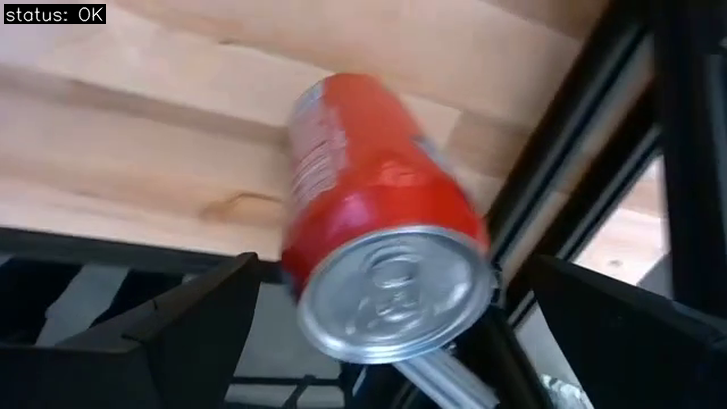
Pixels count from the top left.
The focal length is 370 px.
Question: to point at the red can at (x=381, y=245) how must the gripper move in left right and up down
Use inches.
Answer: Slide 0.3 inches left and 0.5 inches up.

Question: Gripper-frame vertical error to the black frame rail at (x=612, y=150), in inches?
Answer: Looks like 0.3 inches up.

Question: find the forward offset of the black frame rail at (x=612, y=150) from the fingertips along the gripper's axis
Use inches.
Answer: 4.9 inches.

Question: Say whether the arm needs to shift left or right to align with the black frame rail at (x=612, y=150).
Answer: From what I can see, right.

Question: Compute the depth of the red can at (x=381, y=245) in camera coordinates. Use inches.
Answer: The red can at (x=381, y=245) sits about 3.7 inches away.

